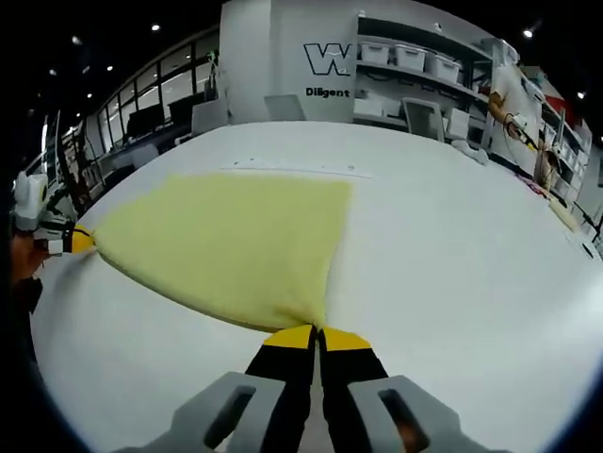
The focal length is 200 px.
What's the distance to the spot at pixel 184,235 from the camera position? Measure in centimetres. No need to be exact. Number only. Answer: 18
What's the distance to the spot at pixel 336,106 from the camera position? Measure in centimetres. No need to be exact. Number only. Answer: 203
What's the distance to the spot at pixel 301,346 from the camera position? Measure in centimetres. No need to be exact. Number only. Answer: 8
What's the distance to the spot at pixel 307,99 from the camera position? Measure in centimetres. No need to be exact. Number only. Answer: 202
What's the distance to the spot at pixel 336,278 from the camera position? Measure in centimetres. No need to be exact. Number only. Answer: 16
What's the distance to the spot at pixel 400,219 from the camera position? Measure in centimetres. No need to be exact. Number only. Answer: 22
